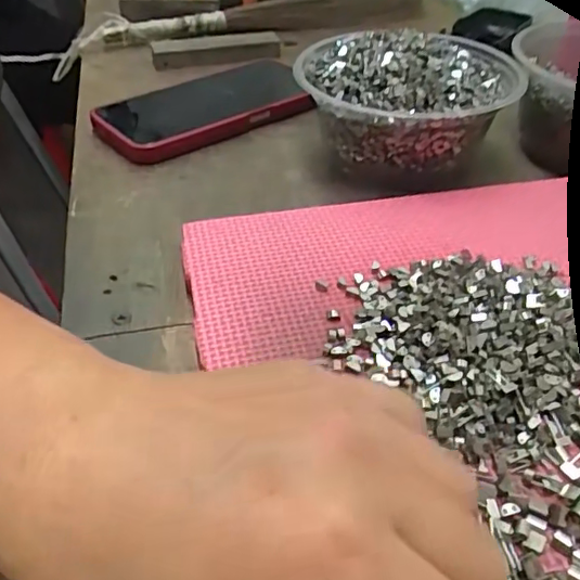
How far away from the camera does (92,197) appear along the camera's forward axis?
15.00 inches

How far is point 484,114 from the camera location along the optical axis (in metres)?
0.351

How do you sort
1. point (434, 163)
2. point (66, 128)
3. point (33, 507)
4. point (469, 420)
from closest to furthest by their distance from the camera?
point (33, 507), point (469, 420), point (434, 163), point (66, 128)

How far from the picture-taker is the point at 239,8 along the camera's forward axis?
617mm

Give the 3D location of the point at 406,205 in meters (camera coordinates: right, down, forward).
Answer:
(0.065, -0.048, 0.355)

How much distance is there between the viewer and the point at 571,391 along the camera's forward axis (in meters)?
0.243

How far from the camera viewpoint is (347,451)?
0.129 m

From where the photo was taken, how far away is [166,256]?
337 millimetres

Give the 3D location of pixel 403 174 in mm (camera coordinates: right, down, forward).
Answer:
(69, -70, 380)

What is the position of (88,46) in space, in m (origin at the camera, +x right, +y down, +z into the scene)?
(-0.180, -0.218, 0.562)

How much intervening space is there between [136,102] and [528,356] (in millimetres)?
349

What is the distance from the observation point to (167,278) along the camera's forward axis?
1.059 ft

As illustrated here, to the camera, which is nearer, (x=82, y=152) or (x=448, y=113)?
(x=448, y=113)

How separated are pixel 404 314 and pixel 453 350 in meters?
0.028

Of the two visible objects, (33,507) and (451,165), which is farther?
(451,165)

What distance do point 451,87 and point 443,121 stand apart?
0.024m

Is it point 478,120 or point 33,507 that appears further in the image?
point 478,120

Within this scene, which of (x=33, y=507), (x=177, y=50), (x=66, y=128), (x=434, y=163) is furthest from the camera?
(x=66, y=128)

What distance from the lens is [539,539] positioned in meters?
0.199

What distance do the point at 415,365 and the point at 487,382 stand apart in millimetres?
28

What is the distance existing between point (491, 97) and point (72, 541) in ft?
1.064

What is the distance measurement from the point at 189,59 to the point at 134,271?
11.58 inches

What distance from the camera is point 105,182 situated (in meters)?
0.397
